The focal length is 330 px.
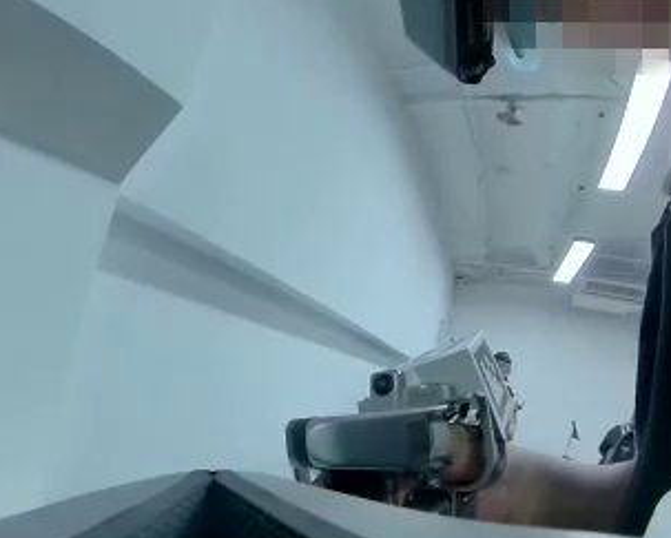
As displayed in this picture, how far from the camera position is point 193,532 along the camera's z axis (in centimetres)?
7.4

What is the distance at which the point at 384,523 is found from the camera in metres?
0.068

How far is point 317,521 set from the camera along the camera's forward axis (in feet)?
0.220

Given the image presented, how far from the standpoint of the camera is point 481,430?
0.203 metres

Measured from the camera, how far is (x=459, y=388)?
0.769ft

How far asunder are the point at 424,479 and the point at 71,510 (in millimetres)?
208

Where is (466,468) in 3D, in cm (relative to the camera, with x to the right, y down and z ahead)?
(8.9, 12.0, 19.7)

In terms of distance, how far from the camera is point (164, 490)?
7.2 centimetres

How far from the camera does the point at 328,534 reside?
0.062 metres

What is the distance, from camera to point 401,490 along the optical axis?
0.196 m

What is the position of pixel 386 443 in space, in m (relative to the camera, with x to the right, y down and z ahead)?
(0.030, 0.086, 0.161)

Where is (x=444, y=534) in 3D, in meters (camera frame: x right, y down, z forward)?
(0.028, 0.057, 0.064)

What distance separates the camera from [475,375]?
230 mm
